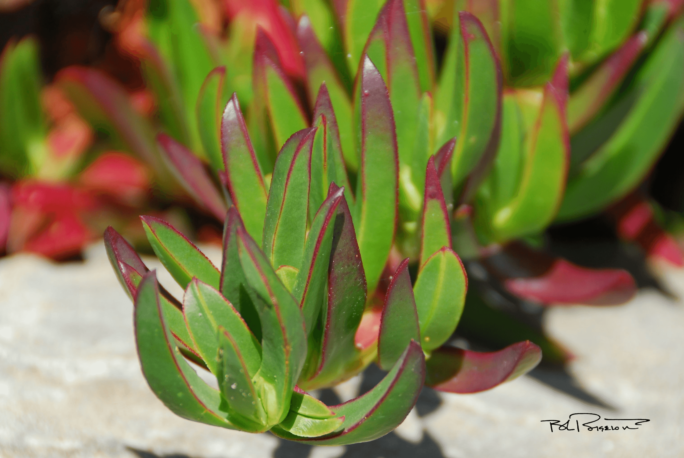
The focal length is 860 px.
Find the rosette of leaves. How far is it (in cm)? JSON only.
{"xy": [304, 290], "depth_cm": 24.4}
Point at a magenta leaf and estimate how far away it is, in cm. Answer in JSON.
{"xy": [479, 367], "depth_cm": 27.6}
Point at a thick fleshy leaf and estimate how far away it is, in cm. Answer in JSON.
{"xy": [375, 173], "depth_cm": 26.9}
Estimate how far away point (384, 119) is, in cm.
26.4
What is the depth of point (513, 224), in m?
0.339
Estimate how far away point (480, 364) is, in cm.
27.6
